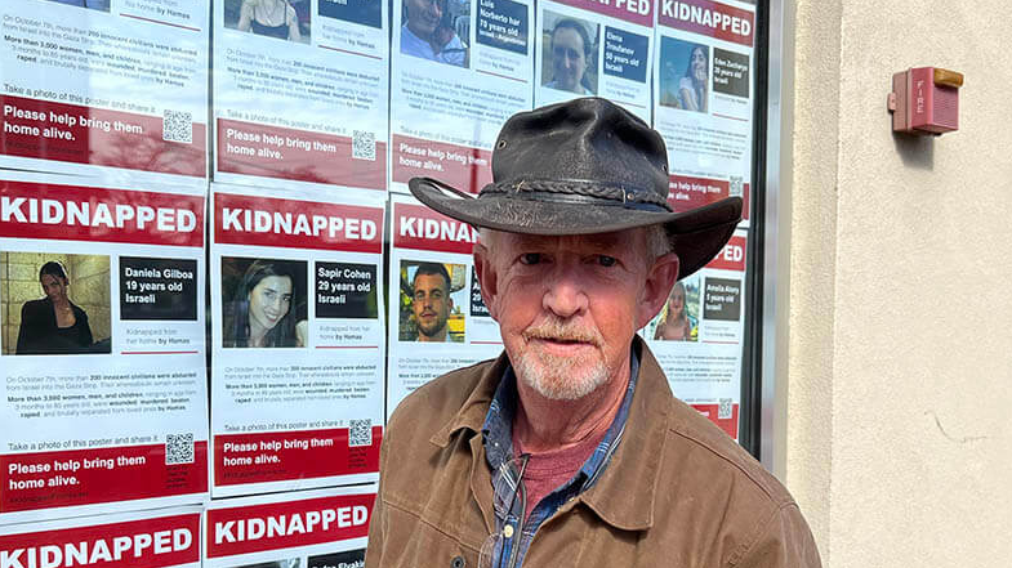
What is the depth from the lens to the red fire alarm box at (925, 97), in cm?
278.1
